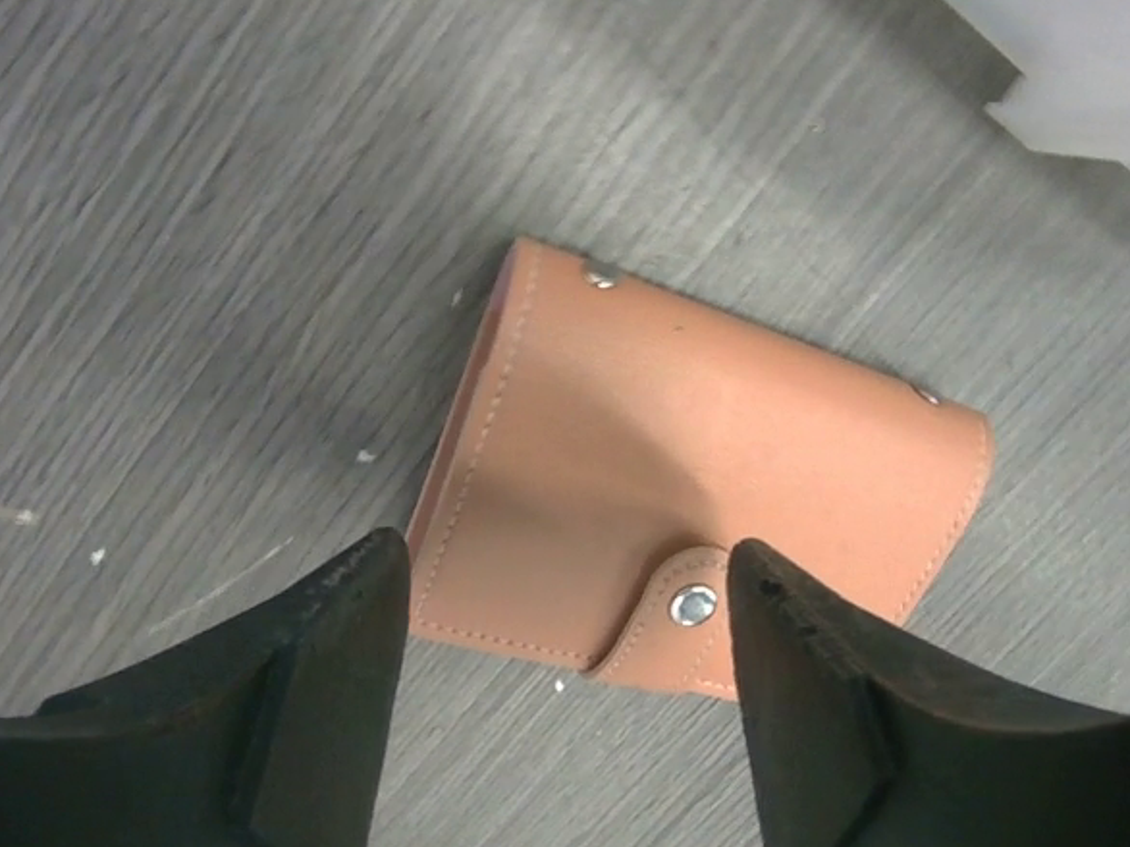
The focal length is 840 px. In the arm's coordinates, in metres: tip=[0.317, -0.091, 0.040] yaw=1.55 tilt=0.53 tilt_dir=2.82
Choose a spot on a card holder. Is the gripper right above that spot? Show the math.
Card holder: pixel (687, 462)
Spot straight below the gripper: (559, 531)
Gap right in the picture ≈ 0.024 m
Gap up in the picture ≈ 0.011 m
Picture right, in the arm's axes = (cos(yaw), sin(yaw)) = (cos(1.55), sin(1.55)) = (0.021, 1.000)
Picture up, in the arm's axes = (-sin(yaw), cos(yaw)) = (-1.000, 0.021)
Move = gap right × picture right + gap up × picture up = 0.024 × (0.021, 1.000) + 0.011 × (-1.000, 0.021) = (-0.010, 0.024) m
Target = tip + move = (0.317, -0.091) + (-0.010, 0.024) = (0.307, -0.067) m
Length of the move = √((-0.010)² + 0.024²) = 0.026 m
Lined up (within 0.02 m)? 0.026 ≥ 0.02, so no
